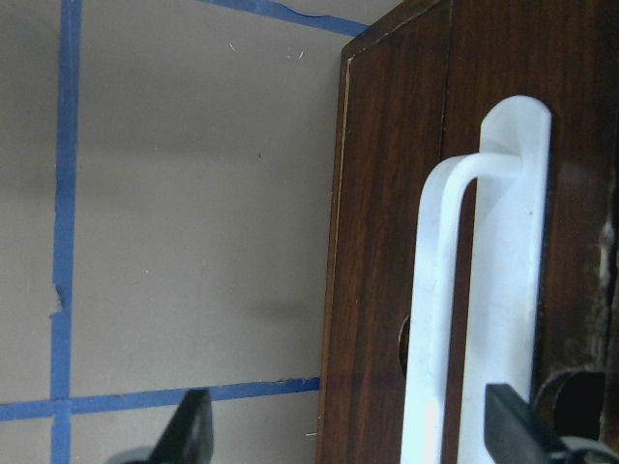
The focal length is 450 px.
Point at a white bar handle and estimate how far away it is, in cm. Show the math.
Pixel: (508, 168)
Opposite edges: (414, 275), (537, 285)
Apparent size = √((537 − 414)² + (285 − 275)²) = 123 px
Real size ≈ 3.9 cm
Depth = focal length × real size ÷ apparent size = 450 × 3.9 ÷ 123 = 14.3 cm
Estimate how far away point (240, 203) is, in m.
0.283
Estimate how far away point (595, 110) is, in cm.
13.1
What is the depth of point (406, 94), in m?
0.225
